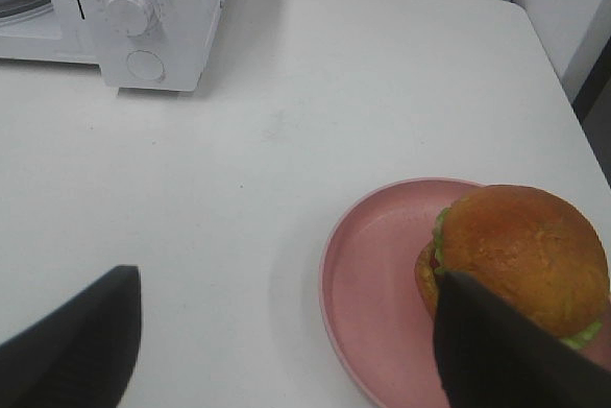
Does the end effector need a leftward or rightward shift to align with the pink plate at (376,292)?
Right.

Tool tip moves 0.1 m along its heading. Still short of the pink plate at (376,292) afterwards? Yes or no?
Yes.

